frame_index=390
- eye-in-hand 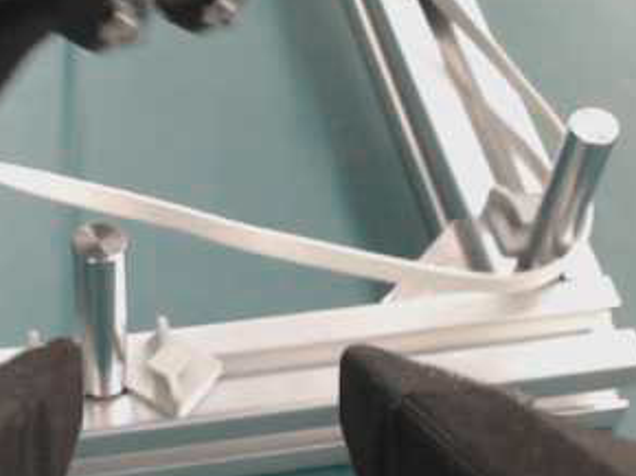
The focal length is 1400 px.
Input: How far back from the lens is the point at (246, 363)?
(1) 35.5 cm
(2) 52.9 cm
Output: (1)
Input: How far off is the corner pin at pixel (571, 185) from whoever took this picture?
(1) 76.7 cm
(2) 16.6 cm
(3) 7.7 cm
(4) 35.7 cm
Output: (4)
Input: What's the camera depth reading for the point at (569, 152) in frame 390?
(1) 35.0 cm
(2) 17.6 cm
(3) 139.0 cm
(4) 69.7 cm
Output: (1)
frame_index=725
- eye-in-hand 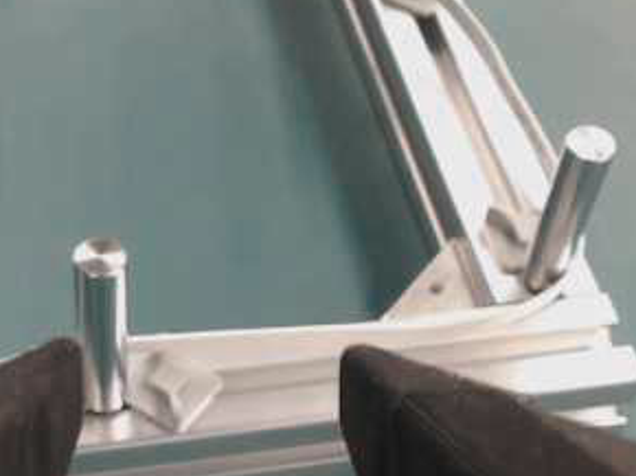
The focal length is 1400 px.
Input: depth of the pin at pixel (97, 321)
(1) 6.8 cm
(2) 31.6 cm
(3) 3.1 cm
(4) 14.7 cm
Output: (2)
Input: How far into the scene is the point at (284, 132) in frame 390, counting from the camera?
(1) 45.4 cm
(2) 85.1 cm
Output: (1)
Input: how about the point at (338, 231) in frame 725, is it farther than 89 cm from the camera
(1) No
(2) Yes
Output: (1)
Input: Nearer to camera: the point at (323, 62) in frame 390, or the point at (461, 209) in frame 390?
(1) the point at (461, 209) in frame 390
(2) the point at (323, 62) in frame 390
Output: (1)
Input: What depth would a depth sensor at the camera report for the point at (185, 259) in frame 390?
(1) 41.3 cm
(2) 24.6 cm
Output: (1)
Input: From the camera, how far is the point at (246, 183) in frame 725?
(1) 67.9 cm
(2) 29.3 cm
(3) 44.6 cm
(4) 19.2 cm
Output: (3)
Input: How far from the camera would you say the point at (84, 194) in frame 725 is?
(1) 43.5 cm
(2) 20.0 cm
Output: (1)
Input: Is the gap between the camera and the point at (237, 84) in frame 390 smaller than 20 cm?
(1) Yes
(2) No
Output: (2)
